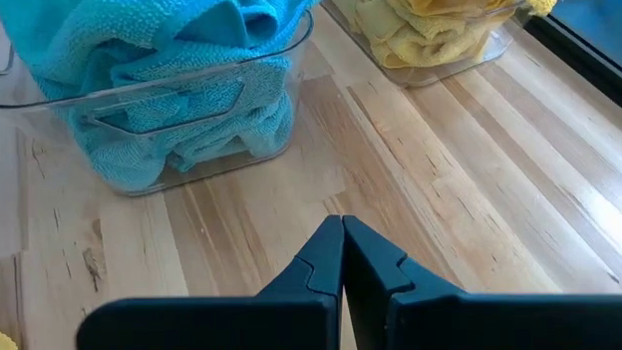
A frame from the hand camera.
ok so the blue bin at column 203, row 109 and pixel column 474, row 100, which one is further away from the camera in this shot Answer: pixel column 474, row 100
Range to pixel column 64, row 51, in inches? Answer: 6.1
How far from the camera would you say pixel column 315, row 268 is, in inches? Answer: 2.7
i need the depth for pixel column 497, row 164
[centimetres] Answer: 26.6
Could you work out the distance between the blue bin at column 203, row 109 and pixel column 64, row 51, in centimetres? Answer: 7.0
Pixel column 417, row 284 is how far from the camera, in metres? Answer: 0.062
